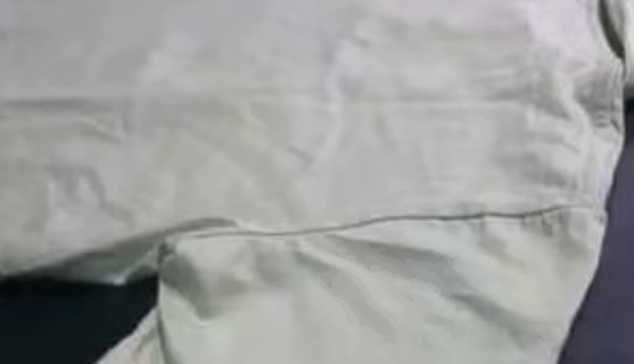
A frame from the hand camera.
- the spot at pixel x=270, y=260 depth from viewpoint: 0.312m
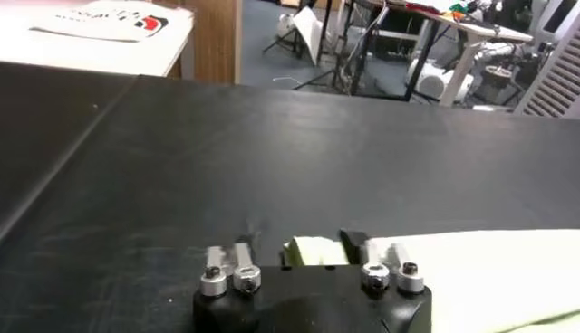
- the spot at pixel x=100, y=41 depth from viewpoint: 0.579m
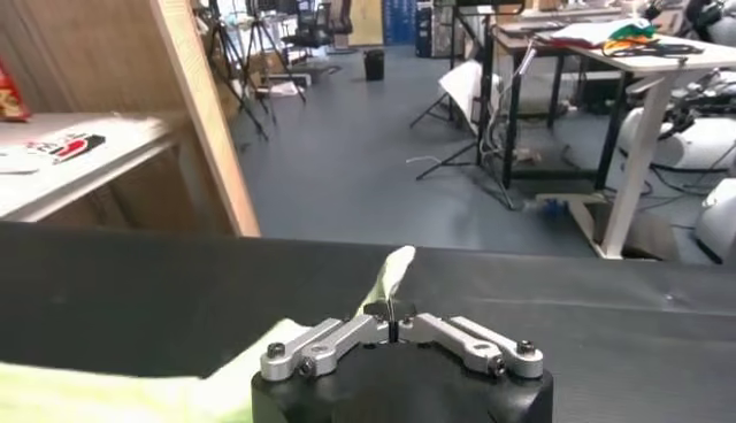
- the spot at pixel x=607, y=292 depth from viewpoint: 0.337m
